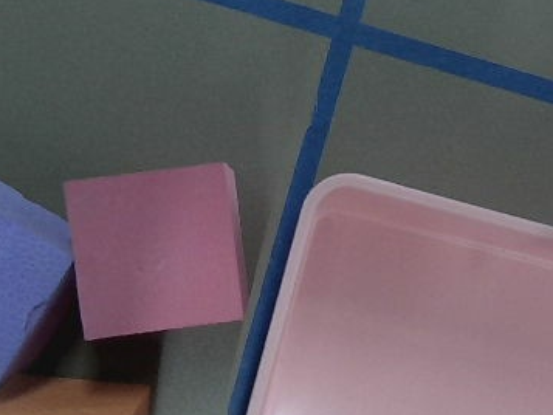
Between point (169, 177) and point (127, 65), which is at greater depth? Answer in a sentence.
From the camera's viewpoint, the farther of point (169, 177) and point (127, 65) is point (127, 65).
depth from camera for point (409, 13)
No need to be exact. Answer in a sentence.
The distance between the camera and point (409, 13) comes out to 329 mm.
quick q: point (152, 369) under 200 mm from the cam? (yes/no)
no
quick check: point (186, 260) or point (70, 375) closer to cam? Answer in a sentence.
Between point (186, 260) and point (70, 375), the lens is nearest to point (186, 260).
